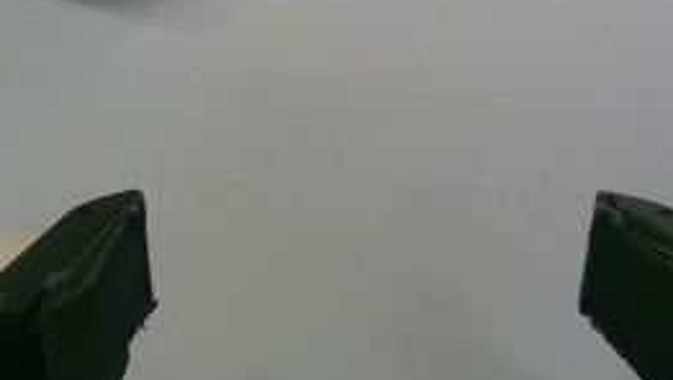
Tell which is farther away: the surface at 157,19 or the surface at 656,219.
The surface at 157,19
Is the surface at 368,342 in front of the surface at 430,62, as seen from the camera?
Yes
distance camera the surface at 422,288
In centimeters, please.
20.0 centimetres
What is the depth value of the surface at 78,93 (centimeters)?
23.1 centimetres
